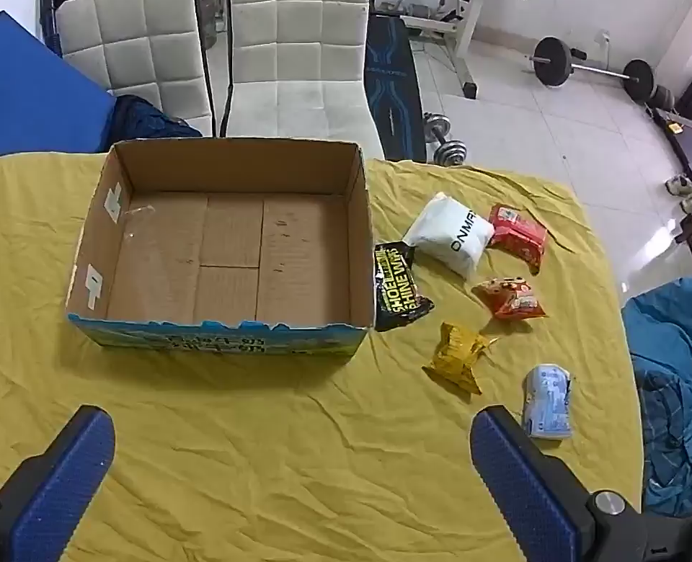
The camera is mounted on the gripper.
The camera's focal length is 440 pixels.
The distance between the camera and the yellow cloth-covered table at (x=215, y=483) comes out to 440 mm.
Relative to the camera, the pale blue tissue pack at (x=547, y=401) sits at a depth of 503 mm.
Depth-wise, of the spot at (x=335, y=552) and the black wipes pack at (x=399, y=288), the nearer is the spot at (x=335, y=552).
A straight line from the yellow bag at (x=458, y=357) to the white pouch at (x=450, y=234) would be 166 mm long.
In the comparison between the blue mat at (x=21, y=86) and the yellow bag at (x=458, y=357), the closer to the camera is the yellow bag.
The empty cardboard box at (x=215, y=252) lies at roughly 564 mm from the camera.
